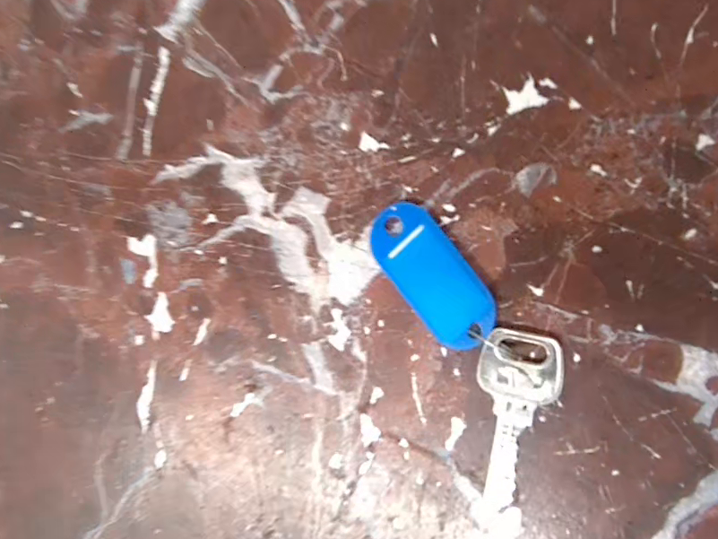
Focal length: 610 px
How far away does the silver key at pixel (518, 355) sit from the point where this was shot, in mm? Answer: It's about 185 mm away.
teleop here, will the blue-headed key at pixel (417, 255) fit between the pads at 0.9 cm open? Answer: no
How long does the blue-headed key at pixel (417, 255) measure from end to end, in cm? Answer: It comes to about 4.9 cm.
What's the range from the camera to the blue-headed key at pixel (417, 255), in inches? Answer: Around 7.5 in.
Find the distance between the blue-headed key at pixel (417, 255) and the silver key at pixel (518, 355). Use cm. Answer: 4.2 cm or so.
